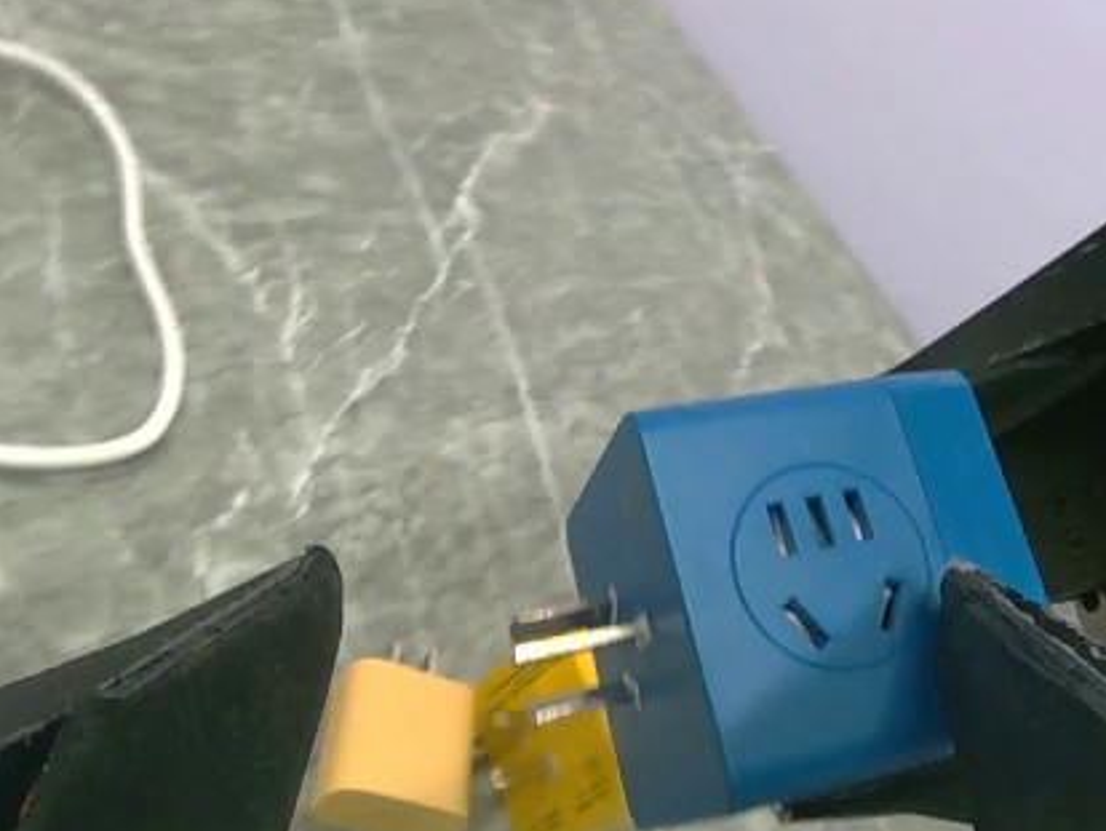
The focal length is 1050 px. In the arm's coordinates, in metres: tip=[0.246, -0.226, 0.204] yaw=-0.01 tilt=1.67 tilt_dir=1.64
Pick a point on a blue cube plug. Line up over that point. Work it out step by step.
Blue cube plug: at (778, 533)
Going straight down, the gripper lands at: (636, 585)
Gap right in the picture: about 0.014 m
Gap up in the picture: about 0.007 m
Picture right, in the arm's axes = (cos(yaw), sin(yaw)) = (cos(-0.01), sin(-0.01)) = (1.000, -0.010)
Picture up, in the arm's axes = (-sin(yaw), cos(yaw)) = (0.010, 1.000)
Move = gap right * picture right + gap up * picture up = 0.014 * (1.000, -0.010) + 0.007 * (0.010, 1.000) = (0.014, 0.007) m
Goal = tip + move = (0.246, -0.226) + (0.014, 0.007) = (0.260, -0.219) m
Length of the move = sqrt(0.014^2 + 0.007^2) = 0.016 m
Lined up before moving (within 0.02 m)? 0.016 < 0.02, so yes
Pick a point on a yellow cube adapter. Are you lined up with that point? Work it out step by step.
Yellow cube adapter: at (399, 722)
Going straight down, the gripper lands at: (636, 585)
Gap right in the picture: about 0.026 m (measured in the arm's xy plane; from this camera angle, the point appears left of the landing spot)
Gap up in the picture: about 0.070 m (measured in the arm's xy plane; from this camera angle, the point appears below the landing spot)
Picture right, in the arm's axes = (cos(yaw), sin(yaw)) = (cos(-0.01), sin(-0.01)) = (1.000, -0.010)
Picture up, in the arm's axes = (-sin(yaw), cos(yaw)) = (0.010, 1.000)
Move = gap right * picture right + gap up * picture up = 0.026 * (1.000, -0.010) + 0.070 * (0.010, 1.000) = (0.027, 0.070) m
Goal = tip + move = (0.246, -0.226) + (0.027, 0.070) = (0.273, -0.156) m
Length of the move = sqrt(0.027^2 + 0.070^2) = 0.075 m
Lined up (within 0.02 m)? 0.075 >= 0.02, so no
